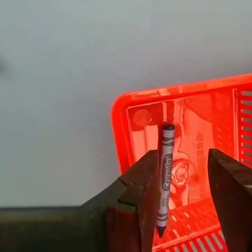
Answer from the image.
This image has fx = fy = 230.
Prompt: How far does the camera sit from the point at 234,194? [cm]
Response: 7.1 cm

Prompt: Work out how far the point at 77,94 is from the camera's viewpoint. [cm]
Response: 15.0 cm

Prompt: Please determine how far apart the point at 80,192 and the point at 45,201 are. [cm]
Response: 2.3 cm

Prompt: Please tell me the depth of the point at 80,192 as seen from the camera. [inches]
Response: 6.5 in

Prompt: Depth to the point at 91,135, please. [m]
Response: 0.158 m

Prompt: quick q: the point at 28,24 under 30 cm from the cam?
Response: yes

